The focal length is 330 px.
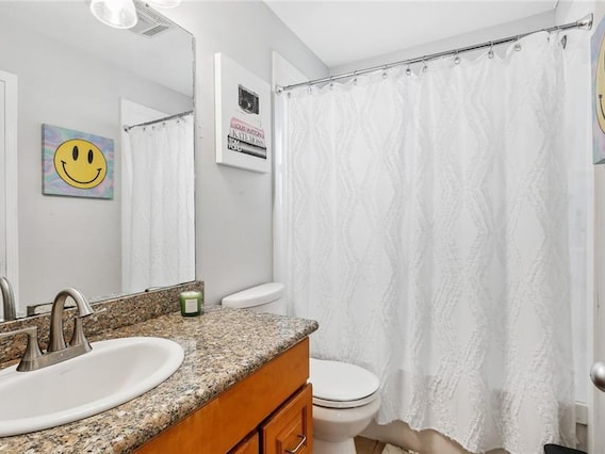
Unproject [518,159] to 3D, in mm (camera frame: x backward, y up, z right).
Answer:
(-1427, 289, 922)

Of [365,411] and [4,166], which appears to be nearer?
[4,166]

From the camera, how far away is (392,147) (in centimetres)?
166

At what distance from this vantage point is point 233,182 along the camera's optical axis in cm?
168

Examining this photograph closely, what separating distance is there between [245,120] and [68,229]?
99 cm

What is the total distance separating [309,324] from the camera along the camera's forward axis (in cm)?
114

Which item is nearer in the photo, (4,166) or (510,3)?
(4,166)

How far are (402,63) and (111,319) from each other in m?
1.66

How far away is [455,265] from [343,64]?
1913 millimetres

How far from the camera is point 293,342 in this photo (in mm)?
999

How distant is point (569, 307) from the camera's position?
4.59ft

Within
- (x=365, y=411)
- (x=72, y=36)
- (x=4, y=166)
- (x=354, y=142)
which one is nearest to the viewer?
(x=4, y=166)

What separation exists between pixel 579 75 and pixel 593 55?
0.13m

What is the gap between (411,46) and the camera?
243 centimetres

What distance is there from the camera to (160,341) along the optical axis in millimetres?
928

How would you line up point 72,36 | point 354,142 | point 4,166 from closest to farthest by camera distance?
point 4,166
point 72,36
point 354,142

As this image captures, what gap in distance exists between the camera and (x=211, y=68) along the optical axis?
1.53 metres

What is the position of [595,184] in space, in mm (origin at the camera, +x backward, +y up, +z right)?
(-1376, 173, 1205)

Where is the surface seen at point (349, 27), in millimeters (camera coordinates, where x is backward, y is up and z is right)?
(-2136, 1290, 305)

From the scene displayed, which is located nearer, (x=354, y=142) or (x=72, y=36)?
(x=72, y=36)

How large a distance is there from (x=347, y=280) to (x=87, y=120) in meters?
1.34

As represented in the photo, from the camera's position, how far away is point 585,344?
147 cm

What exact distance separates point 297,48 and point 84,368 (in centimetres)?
220
